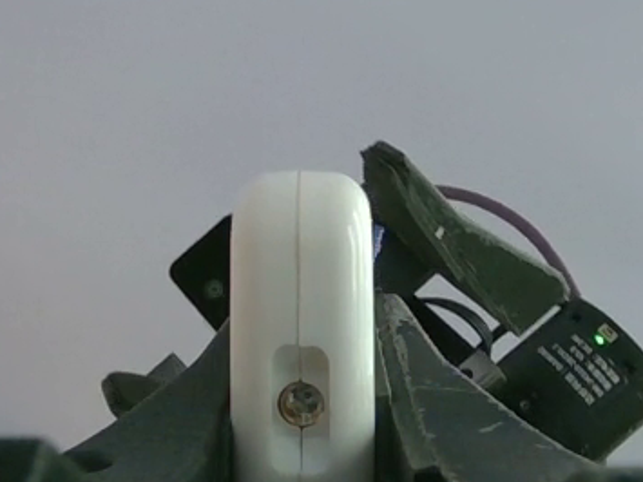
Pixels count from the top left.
Checking the surface at [535, 214] against the surface at [232, 356], the one with less depth is the surface at [232, 356].
The distance separating the surface at [232, 356] and the surface at [623, 58] is roughly 87.8 cm.
The z-distance from the camera to the surface at [623, 58] is 86.8 cm.
By my estimate, the surface at [330, 258] is 9.3 cm from the camera.
The actual distance between the surface at [535, 214] and the surface at [225, 437] is close to 81.0 cm.
